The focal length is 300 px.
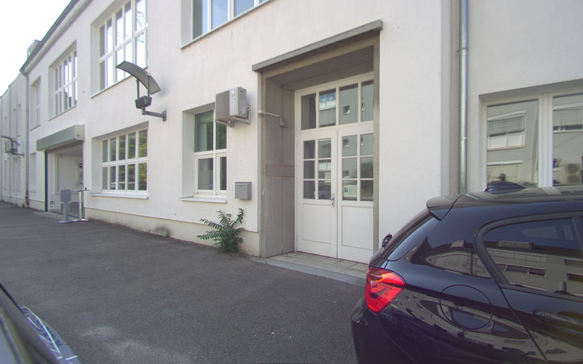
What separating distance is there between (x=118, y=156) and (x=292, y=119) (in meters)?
10.3

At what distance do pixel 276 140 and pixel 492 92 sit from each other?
11.3ft

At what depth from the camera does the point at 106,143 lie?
1212 cm

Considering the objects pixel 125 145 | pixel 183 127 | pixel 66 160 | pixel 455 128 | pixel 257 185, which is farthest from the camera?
pixel 66 160

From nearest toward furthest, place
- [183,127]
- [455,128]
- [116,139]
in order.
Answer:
[455,128] < [183,127] < [116,139]

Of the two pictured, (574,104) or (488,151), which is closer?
(488,151)

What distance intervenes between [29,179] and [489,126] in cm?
2408

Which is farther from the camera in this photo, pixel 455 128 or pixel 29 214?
pixel 29 214

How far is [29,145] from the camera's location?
19.1 meters

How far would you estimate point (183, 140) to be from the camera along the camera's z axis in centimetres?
745

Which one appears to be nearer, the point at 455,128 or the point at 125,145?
the point at 455,128

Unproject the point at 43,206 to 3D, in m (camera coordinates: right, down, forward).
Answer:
(-13.39, 1.37, 16.68)

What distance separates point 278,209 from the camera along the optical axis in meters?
5.87

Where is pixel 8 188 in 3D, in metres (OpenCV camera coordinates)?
(-20.91, 0.58, 22.76)

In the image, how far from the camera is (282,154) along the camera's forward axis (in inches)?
234

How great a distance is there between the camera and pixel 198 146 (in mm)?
7910

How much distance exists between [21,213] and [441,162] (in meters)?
20.4

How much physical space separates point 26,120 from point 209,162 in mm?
18667

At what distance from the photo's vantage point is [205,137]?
7849 millimetres

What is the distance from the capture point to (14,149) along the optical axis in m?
21.5

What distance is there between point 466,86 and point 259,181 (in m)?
3.55

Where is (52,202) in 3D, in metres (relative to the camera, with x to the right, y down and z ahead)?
(-12.84, 1.16, 16.59)

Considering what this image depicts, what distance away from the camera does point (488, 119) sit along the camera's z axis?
4134 mm
